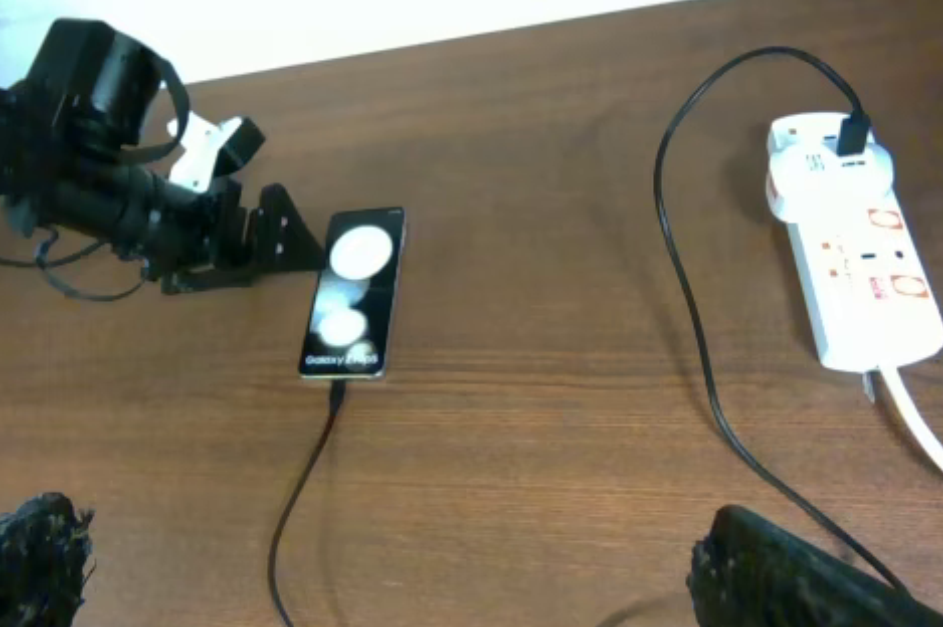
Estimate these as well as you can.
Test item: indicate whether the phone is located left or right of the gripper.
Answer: left
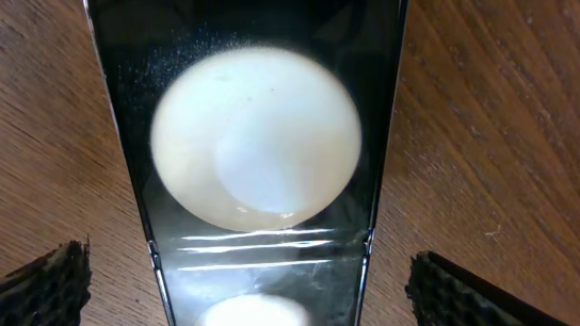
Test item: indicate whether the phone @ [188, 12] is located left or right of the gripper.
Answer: left
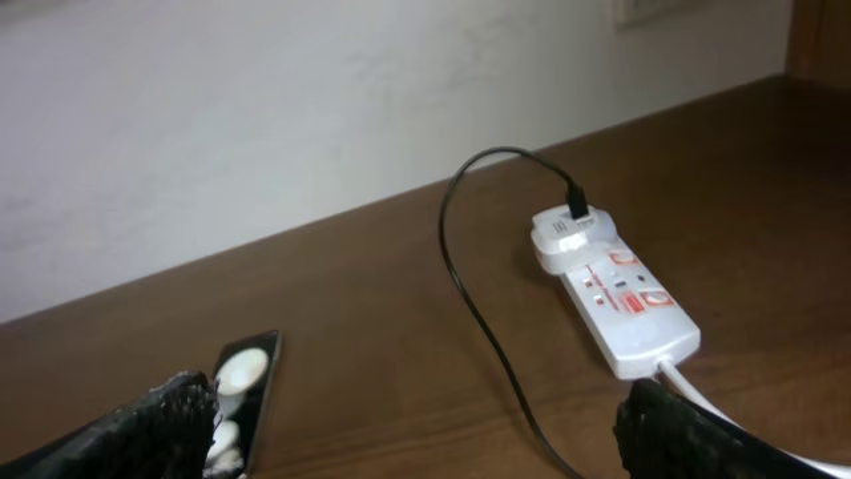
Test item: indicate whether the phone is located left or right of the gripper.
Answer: left
